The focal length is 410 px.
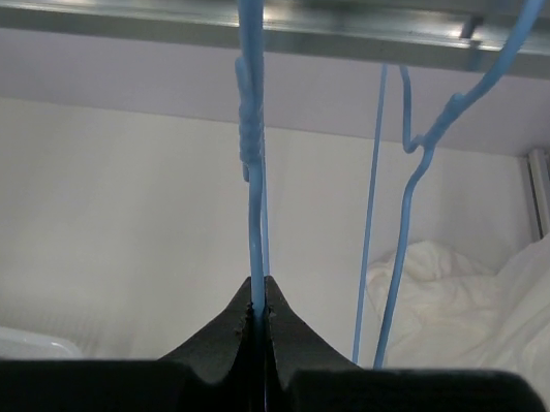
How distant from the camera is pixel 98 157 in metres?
0.672

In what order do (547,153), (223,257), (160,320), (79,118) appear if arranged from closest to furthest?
(160,320)
(223,257)
(547,153)
(79,118)

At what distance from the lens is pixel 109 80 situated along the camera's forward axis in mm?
645

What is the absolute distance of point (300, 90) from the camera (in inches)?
23.96

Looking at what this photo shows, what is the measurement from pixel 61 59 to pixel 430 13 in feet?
2.128

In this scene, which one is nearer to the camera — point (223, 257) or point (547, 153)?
point (223, 257)

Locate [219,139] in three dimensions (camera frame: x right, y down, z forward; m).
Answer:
(-0.093, -0.111, 0.687)

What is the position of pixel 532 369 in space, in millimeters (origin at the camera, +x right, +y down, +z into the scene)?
(244, 154, 376)

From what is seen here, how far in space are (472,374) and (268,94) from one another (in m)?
0.622

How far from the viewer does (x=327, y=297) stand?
22.42 inches

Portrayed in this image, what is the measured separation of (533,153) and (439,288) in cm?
29.1

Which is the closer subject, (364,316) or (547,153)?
(364,316)

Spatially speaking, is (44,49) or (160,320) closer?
(160,320)

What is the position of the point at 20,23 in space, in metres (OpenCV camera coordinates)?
(-0.082, -0.059, 0.130)

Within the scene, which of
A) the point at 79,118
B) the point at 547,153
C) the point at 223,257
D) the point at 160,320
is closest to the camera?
the point at 160,320

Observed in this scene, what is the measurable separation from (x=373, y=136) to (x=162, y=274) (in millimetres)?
404

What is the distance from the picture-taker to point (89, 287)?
57.5 centimetres

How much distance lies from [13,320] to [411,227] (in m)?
0.595

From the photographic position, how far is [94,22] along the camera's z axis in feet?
0.413

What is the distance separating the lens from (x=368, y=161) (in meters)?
0.669

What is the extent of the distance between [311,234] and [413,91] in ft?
0.819

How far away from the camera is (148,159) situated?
67.0 centimetres

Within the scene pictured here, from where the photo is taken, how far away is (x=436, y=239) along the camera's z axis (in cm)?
60.9
